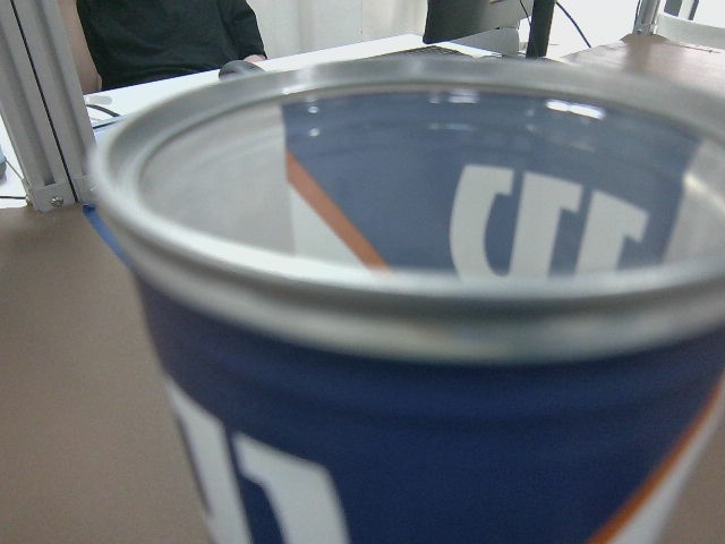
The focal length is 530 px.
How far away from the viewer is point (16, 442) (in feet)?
0.903

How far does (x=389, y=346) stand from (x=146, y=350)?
260 millimetres

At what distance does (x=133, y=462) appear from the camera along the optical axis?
26.7 centimetres

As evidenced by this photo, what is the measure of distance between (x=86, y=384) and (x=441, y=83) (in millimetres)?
259

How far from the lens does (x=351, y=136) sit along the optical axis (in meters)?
0.207

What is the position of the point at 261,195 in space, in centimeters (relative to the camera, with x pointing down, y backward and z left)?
(-3.0, -19.7, 3.8)

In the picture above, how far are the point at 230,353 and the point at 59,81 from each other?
411mm

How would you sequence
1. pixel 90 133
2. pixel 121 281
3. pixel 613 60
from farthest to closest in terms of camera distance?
pixel 613 60 → pixel 90 133 → pixel 121 281

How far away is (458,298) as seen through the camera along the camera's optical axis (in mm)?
115

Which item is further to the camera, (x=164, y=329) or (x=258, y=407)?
(x=164, y=329)

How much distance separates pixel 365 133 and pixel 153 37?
1417 mm

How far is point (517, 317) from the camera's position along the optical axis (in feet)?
0.401

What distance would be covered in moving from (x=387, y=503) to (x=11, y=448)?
0.798 ft

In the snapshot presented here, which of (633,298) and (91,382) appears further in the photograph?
(91,382)

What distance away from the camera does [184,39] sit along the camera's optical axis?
1424mm

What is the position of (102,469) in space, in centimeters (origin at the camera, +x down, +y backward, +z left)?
(9.8, -26.3, 13.0)

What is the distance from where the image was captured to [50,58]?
0.418 metres

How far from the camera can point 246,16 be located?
1.538m

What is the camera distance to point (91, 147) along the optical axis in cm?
46.9

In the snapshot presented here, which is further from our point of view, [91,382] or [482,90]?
[91,382]

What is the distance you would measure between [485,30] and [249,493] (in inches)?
42.03

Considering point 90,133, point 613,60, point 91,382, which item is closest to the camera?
point 91,382

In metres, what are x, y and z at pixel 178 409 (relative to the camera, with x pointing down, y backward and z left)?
(0.070, -0.270, 0.095)
